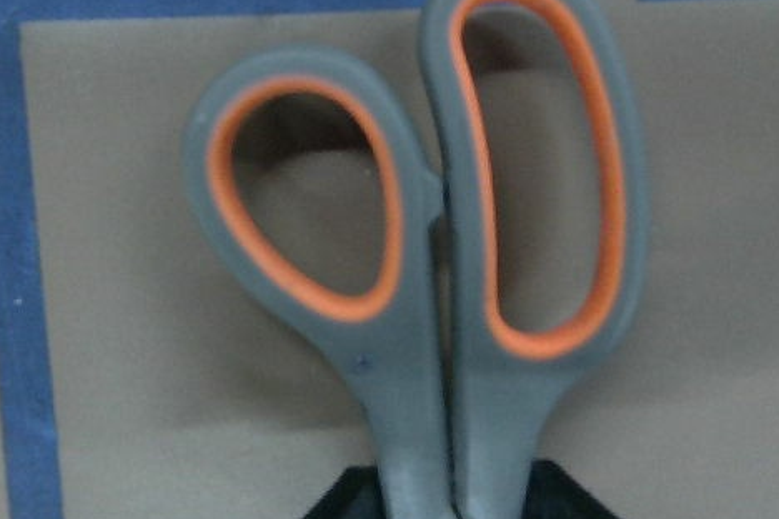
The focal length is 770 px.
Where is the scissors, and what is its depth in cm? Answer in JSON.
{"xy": [455, 453], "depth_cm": 13.7}
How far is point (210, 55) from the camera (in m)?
0.143
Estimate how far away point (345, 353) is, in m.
0.134
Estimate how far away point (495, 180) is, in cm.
15.0
